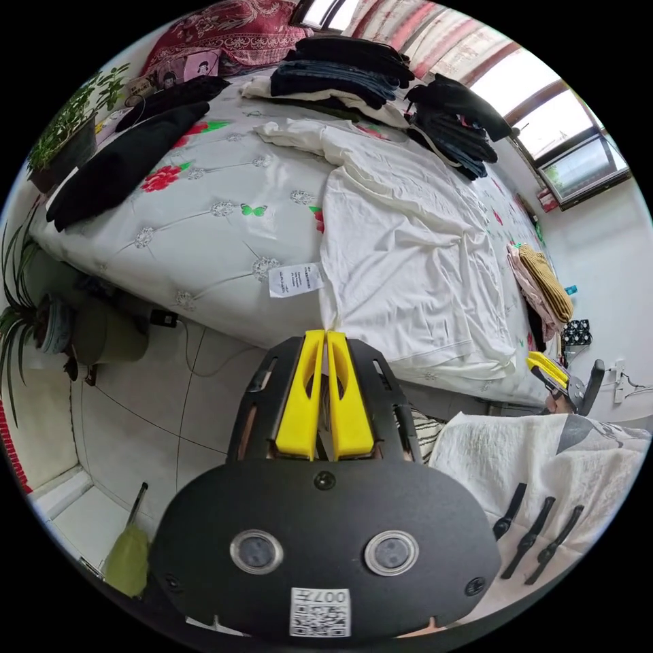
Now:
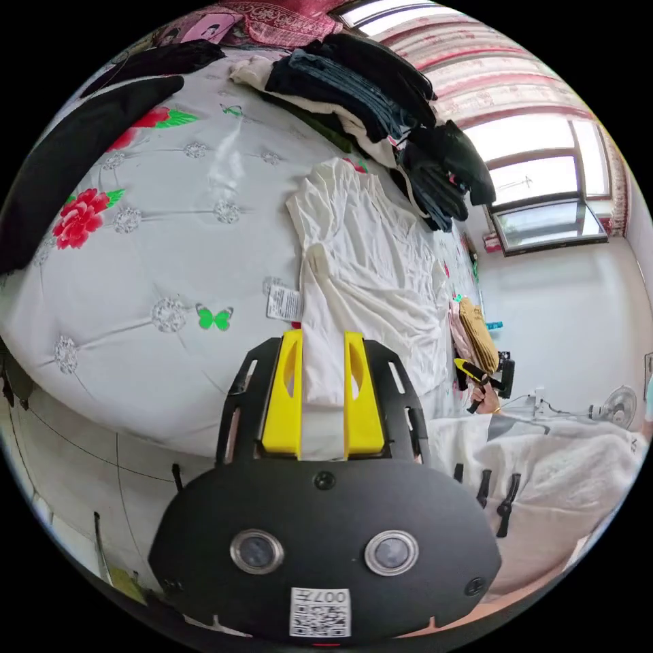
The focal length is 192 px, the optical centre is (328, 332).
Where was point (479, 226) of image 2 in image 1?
[529, 183]
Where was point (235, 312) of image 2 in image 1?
[269, 207]
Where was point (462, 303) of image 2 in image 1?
[522, 248]
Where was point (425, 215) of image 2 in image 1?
[456, 165]
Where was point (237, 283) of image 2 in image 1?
[271, 193]
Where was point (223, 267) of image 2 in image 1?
[261, 186]
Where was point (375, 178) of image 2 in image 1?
[388, 135]
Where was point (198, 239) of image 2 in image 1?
[244, 175]
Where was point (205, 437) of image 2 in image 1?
[232, 285]
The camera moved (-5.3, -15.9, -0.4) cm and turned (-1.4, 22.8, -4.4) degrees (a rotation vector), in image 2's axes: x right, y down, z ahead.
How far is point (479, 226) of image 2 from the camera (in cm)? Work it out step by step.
Match in image 1: (529, 183)
Lens distortion: too large to triangulate
Depth by eye ≈ 140.1 cm
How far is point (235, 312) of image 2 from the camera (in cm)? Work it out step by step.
Match in image 1: (269, 207)
Lens distortion: too large to triangulate
Depth by eye ≈ 17.1 cm
